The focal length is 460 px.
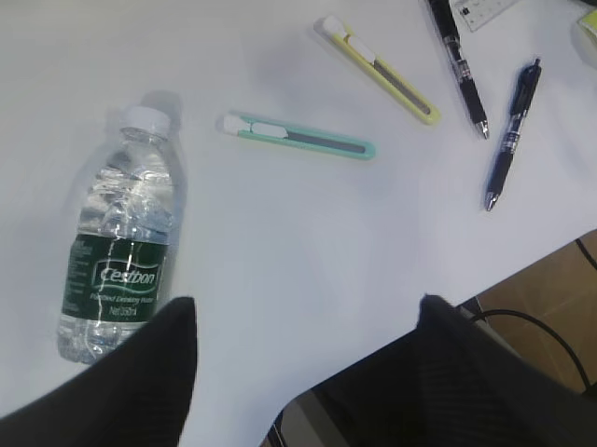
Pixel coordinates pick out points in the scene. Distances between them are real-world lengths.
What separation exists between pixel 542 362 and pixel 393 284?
43.19 inches

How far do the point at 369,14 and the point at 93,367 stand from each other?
38.5 cm

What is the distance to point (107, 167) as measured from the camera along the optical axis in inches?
12.48

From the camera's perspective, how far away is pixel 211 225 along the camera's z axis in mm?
367

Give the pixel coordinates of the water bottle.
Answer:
(122, 254)

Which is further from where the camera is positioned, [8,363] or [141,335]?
[8,363]

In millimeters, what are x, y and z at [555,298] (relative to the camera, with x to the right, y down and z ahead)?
(670, 237, 1213)

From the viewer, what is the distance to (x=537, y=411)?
0.229ft

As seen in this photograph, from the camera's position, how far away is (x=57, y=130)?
35.4 cm

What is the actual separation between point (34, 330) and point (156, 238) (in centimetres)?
12.0

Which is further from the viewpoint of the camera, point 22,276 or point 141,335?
point 22,276

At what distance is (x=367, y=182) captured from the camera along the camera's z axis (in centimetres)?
38.9

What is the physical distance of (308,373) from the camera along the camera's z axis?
370 millimetres

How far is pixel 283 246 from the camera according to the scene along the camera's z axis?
0.374m

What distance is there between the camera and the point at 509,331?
1.235 m

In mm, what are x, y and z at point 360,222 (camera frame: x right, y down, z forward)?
(51, 12, 386)

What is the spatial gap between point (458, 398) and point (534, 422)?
27 millimetres

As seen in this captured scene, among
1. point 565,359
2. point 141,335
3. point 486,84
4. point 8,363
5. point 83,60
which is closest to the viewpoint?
point 141,335
